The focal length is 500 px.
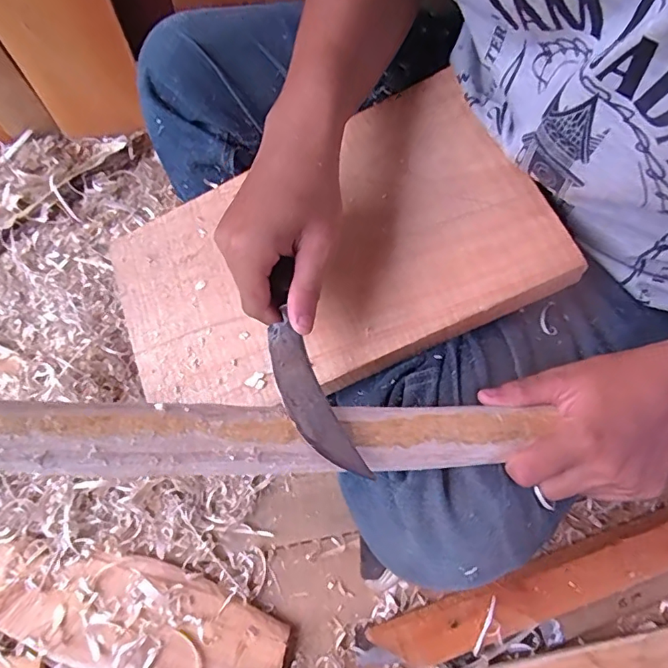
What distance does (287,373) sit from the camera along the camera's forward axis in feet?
0.964

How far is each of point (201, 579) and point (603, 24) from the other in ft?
1.774

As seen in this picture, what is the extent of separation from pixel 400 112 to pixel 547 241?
165 mm

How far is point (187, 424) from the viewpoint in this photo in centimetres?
25.9

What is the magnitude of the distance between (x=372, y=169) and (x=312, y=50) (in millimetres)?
99

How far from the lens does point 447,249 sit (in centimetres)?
35.8

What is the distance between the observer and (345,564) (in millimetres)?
520

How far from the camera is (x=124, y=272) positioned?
0.430m

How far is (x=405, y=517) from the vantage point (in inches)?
12.11

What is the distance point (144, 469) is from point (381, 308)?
187mm

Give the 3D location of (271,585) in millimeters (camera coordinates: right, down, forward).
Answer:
(-64, 254, 510)

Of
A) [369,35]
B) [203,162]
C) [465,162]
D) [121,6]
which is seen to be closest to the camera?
[369,35]

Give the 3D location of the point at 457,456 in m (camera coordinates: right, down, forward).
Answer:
(0.074, 0.073, 0.301)

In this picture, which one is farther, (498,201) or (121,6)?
(121,6)

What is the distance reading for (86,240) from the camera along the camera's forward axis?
58.9 centimetres

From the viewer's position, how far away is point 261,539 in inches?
20.39

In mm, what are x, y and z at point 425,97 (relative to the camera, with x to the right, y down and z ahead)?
(75, -193, 410)

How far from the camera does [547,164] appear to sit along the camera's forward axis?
310 mm

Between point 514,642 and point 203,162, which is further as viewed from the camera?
point 514,642

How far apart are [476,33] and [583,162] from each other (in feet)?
0.454

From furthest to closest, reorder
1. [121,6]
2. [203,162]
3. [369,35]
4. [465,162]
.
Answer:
[121,6], [203,162], [465,162], [369,35]

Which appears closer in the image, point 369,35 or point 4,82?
point 369,35

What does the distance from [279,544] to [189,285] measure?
0.287m
